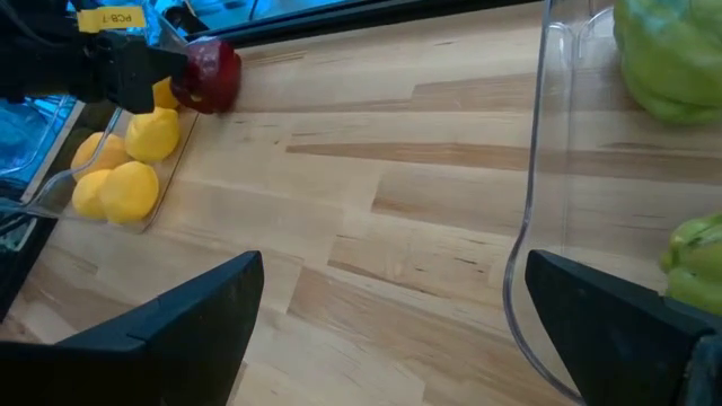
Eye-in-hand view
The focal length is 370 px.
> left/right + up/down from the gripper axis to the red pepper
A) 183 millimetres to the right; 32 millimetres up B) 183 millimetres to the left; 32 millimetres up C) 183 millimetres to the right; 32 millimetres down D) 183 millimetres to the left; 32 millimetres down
B
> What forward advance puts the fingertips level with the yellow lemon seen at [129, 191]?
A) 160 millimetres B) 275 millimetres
B
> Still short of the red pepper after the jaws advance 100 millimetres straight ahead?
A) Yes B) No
A
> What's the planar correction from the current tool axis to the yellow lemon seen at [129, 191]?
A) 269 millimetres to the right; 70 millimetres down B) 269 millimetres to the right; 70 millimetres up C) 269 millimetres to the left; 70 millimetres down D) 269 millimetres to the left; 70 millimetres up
C
